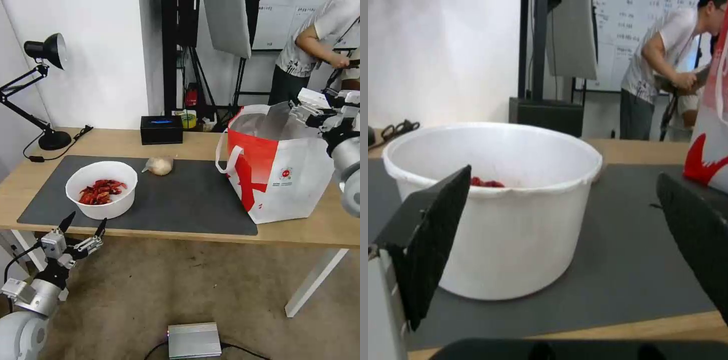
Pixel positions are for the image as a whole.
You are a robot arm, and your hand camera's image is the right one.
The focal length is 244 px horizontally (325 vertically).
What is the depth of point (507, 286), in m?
0.214
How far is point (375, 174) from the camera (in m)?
0.420
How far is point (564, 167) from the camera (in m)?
0.336
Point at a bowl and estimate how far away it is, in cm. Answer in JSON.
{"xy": [504, 210], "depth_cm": 18.1}
